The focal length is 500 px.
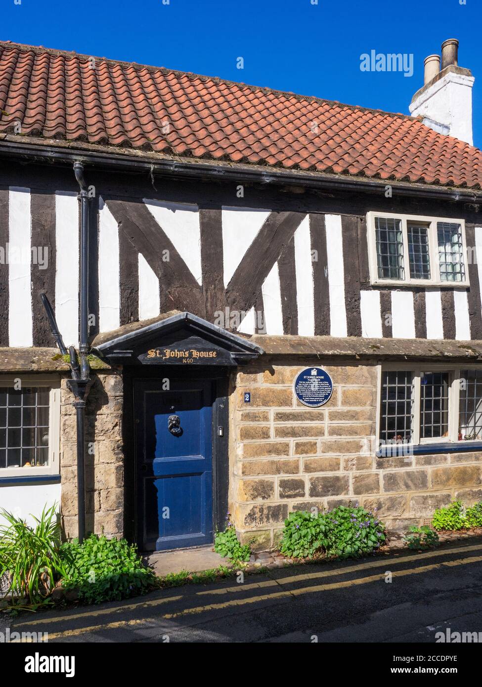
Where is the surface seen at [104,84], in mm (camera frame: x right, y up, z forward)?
(-2283, 4339, 8398)

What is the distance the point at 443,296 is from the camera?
7602 mm

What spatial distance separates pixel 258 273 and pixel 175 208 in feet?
4.52

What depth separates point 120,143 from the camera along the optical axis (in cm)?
632

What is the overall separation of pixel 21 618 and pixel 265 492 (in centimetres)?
304

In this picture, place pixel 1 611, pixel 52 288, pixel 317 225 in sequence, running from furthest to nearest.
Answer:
pixel 317 225
pixel 52 288
pixel 1 611

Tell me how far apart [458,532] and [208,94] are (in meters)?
8.42

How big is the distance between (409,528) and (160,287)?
4849mm

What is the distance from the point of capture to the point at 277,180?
671cm

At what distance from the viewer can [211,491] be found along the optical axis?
6.70 meters

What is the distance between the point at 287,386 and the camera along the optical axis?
6695 millimetres

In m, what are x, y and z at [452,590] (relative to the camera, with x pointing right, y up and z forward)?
(2.21, -2.60, 5.27)

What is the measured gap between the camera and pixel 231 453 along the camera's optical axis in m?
6.67

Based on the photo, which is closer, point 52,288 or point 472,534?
point 52,288

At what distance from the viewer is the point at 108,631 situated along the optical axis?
14.8ft

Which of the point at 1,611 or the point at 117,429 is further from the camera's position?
the point at 117,429

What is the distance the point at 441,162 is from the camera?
8492 mm

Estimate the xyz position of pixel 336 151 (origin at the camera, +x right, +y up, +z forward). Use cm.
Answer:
(152, 305, 797)

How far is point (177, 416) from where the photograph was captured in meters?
6.57

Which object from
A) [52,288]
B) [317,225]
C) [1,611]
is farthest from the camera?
[317,225]

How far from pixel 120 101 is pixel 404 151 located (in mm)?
4801

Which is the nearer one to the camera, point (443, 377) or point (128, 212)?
point (128, 212)

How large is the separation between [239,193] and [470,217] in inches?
149
